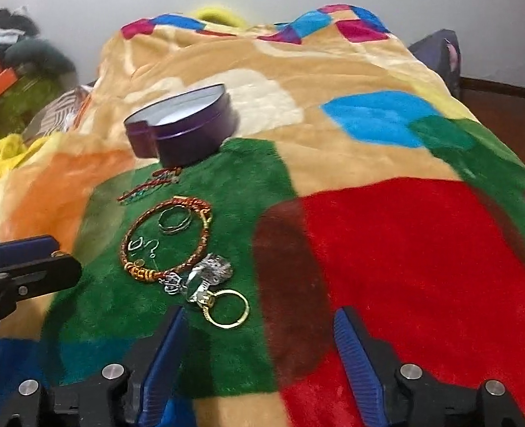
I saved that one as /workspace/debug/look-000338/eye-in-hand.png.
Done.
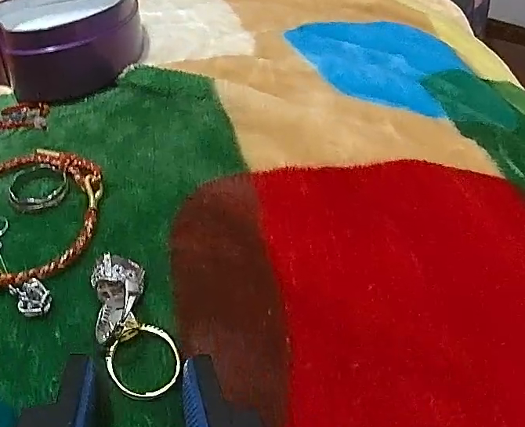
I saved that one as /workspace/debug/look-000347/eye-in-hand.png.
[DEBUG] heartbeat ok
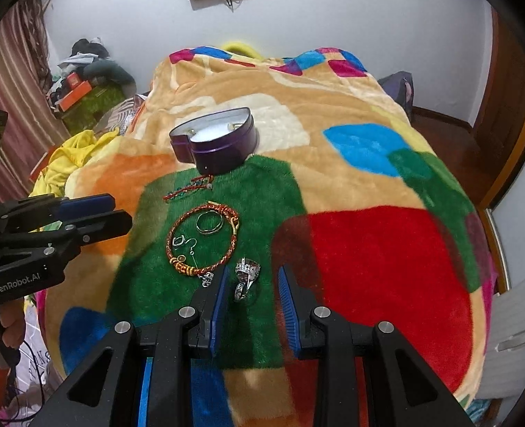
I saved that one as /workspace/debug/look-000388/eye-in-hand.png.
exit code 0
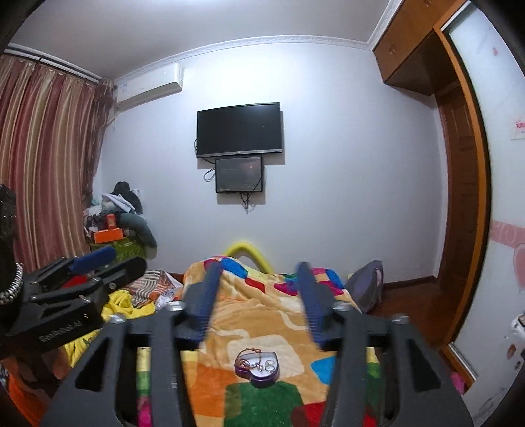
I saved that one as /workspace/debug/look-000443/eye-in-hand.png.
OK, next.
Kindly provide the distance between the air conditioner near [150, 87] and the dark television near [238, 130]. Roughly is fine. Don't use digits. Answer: One thousand one hundred eight millimetres.
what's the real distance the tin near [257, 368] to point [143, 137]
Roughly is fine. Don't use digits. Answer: Two thousand one hundred fifty-six millimetres.
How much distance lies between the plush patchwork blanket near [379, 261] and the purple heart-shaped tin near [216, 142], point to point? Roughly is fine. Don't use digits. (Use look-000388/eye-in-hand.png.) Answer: One hundred fifty-eight millimetres.
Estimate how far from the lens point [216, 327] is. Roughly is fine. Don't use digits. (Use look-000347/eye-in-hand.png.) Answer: One hundred twenty-six millimetres.
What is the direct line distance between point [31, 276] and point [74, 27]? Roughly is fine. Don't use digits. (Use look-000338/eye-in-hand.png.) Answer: One thousand eight hundred sixty-two millimetres.
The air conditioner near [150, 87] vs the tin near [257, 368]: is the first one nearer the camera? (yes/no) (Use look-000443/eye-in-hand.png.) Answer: No.
